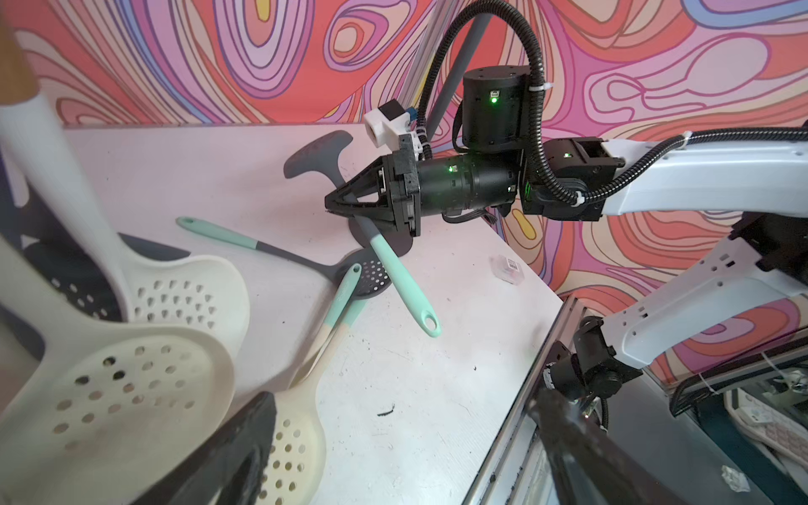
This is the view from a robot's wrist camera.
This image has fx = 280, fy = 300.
Measured at the fingertips, my distance to the dark slotted utensil at (374,281) is 0.36 m.
